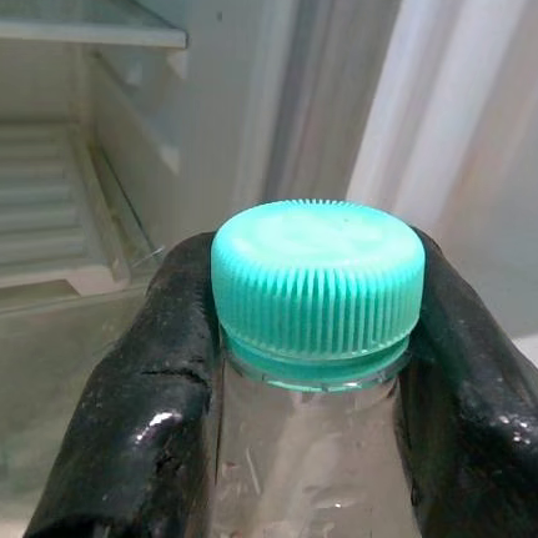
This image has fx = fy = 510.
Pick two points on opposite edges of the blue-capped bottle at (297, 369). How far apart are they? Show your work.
Actual size ≈ 2.4 cm
Edge pixels: (226, 369), (400, 369)
Apparent size = 400 - 226 = 174 px
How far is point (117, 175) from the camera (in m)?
0.415
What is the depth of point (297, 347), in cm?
6.3
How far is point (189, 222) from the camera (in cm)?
30.8
